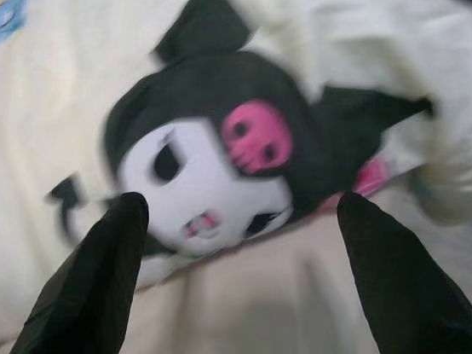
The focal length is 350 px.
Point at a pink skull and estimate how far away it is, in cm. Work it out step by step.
Location: (257, 136)
Opposite edges: (243, 104), (270, 167)
Apparent size = √((270 − 243)² + (167 − 104)²) = 69 px
Actual size ≈ 3.7 cm
Depth = focal length × actual size / apparent size = 350 × 3.7 / 69 = 18.8 cm
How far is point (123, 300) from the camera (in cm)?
8.3
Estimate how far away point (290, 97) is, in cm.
19.3
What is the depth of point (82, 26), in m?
0.26
